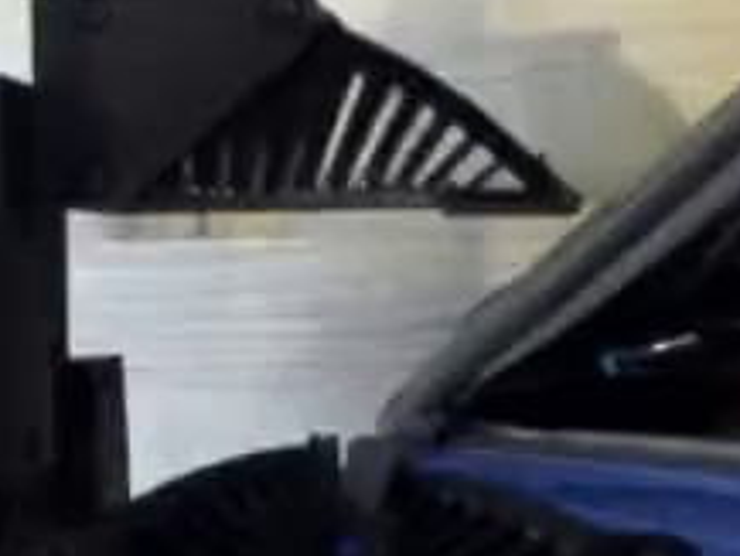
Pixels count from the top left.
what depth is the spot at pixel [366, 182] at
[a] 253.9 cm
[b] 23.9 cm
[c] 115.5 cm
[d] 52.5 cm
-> [b] 23.9 cm
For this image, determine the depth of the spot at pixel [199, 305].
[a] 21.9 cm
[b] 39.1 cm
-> [b] 39.1 cm
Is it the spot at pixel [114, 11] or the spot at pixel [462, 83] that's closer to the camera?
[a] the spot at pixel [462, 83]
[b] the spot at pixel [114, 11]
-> [b] the spot at pixel [114, 11]
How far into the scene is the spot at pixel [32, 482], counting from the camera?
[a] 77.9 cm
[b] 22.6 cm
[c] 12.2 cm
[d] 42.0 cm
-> [b] 22.6 cm
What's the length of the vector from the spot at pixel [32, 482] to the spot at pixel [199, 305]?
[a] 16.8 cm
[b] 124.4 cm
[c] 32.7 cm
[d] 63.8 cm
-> [a] 16.8 cm
